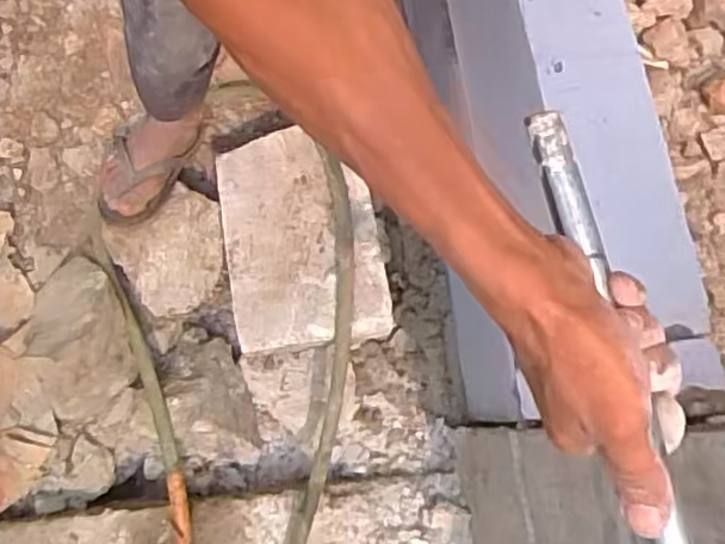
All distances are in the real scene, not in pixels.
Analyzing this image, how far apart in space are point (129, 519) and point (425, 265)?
49.0 cm

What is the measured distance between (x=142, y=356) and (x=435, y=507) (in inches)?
15.70

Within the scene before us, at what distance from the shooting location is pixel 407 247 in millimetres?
1064

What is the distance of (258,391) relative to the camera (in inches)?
40.03

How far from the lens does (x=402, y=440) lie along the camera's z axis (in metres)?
1.040

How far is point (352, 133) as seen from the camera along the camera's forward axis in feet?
1.086

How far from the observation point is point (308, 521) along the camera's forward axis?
947mm

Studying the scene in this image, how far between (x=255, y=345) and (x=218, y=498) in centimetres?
19.3

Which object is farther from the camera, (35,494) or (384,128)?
(35,494)

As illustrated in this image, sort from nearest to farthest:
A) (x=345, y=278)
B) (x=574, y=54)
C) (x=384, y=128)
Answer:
(x=384, y=128)
(x=574, y=54)
(x=345, y=278)

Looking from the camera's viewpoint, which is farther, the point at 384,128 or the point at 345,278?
the point at 345,278

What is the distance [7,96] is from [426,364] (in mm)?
692

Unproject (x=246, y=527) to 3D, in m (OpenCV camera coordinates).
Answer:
(-0.149, 0.296, 0.953)

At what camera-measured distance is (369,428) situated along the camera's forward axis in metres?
1.040

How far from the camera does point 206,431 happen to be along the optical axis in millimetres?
920

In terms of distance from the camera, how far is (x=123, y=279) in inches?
36.92

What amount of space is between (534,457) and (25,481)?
60.1 centimetres

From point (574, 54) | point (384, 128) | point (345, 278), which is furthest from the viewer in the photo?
point (345, 278)

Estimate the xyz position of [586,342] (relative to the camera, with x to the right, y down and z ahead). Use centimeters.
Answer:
(9.0, 2.5, 34.1)

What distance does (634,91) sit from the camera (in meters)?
0.688

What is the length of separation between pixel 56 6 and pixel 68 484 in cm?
66.1

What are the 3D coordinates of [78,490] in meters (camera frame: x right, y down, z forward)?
(-0.366, 0.268, 0.962)
